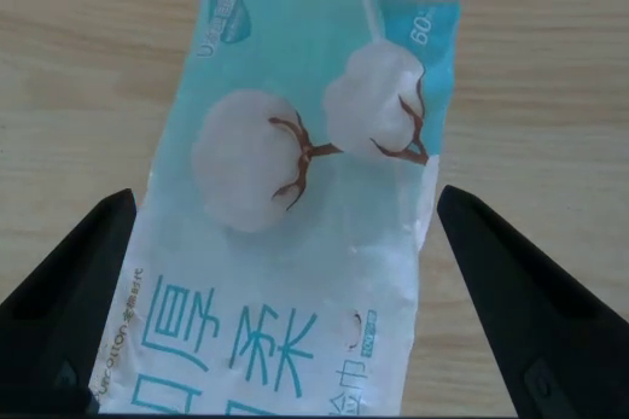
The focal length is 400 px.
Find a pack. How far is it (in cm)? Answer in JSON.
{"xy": [286, 266], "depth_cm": 14.4}
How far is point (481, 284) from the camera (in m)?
0.105
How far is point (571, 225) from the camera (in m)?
0.207
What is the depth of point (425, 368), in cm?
19.6
